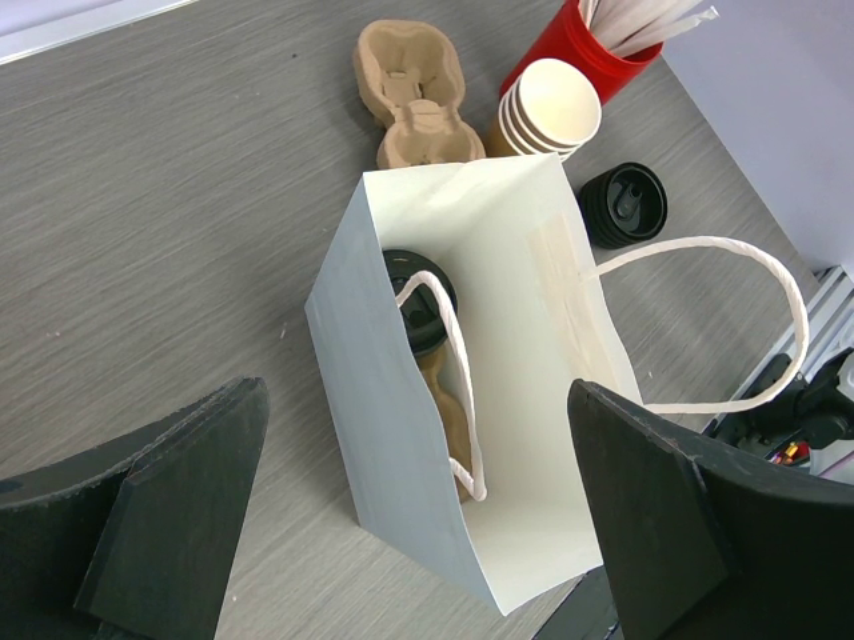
Is the straight-line separation between the white paper bag at pixel (499, 223) and the gripper's fingertips more than 100 mm?
1) Yes
2) No
Answer: 1)
Up or down: where is the black lid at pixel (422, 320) in the image relative to the white paper bag at pixel (499, 223)?
1) down
2) up
Answer: 1)
